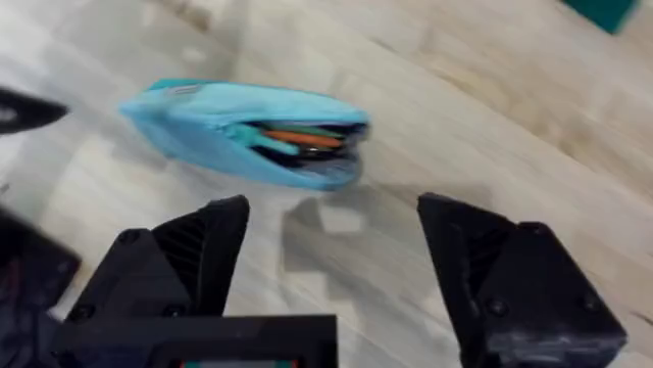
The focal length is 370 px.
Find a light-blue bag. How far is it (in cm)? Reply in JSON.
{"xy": [191, 113], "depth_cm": 31.3}
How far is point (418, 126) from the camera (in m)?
0.40
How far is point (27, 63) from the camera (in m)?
0.42
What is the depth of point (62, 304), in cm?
41.3
